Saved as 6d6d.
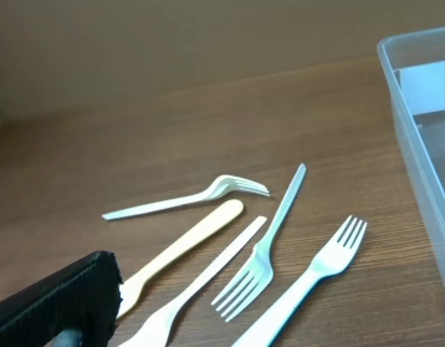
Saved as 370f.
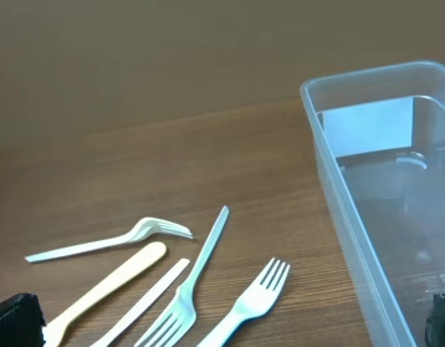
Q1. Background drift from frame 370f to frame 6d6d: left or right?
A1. right

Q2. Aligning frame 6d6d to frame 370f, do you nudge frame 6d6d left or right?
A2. left

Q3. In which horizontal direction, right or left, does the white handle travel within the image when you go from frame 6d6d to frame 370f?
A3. left

